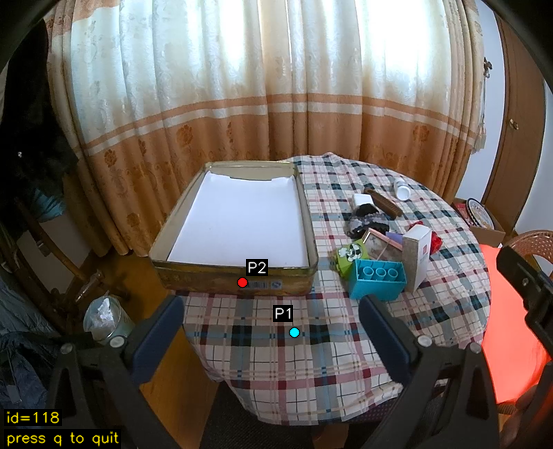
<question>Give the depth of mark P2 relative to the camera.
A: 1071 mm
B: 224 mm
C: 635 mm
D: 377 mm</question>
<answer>B: 224 mm</answer>
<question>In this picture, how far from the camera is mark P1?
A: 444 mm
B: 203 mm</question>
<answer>B: 203 mm</answer>
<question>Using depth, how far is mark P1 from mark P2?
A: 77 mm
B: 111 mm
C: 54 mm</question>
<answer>A: 77 mm</answer>
